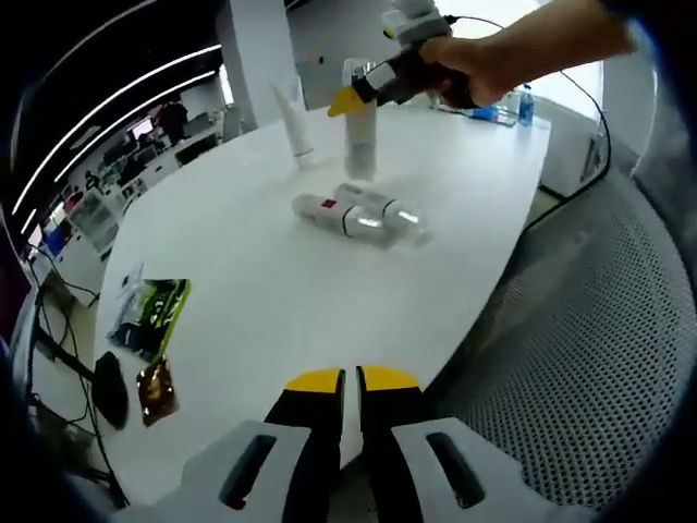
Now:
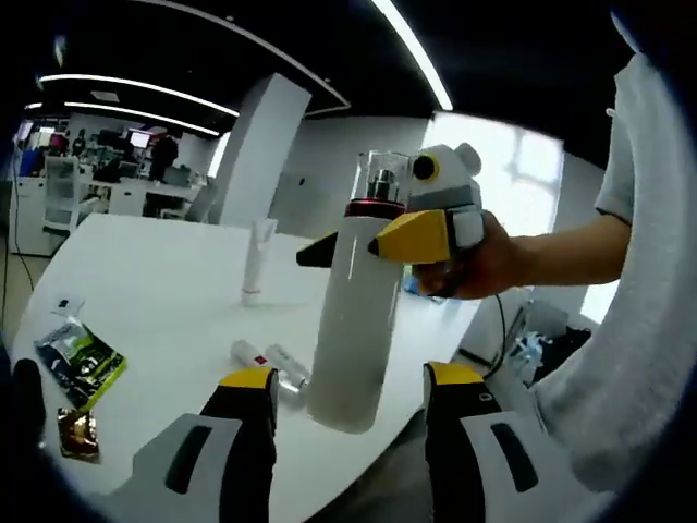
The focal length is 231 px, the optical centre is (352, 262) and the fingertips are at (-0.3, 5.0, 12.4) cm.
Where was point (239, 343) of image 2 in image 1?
[300, 197]
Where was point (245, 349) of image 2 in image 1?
[309, 200]
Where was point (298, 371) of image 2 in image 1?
[375, 200]
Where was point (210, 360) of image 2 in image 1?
[274, 228]
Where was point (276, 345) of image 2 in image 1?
[344, 185]
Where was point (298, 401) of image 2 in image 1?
[385, 235]
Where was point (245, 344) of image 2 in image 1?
[308, 196]
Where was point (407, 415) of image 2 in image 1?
[514, 239]
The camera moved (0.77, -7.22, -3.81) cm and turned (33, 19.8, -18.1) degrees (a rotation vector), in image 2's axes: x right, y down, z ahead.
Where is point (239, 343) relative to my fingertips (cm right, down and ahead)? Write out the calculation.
Same point in image 1: (300, 197)
Lens distortion: too large to triangulate
Estimated depth ≈ 28.2 cm
Right of the camera ≈ -15.9 cm
Down from the camera ≈ 11.4 cm
Offset = (right, down, depth) − fingertips = (-15.9, 11.4, 28.2) − (-0.3, 5.0, 12.4) = (-15.6, 6.4, 15.8) cm
Between the fingers? no
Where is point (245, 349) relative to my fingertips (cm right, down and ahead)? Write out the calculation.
Same point in image 1: (309, 200)
Lens distortion: too large to triangulate
Estimated depth ≈ 27.6 cm
Right of the camera ≈ -14.6 cm
Down from the camera ≈ 11.9 cm
Offset = (right, down, depth) − fingertips = (-14.6, 11.9, 27.6) − (-0.3, 5.0, 12.4) = (-14.3, 6.9, 15.2) cm
Between the fingers? no
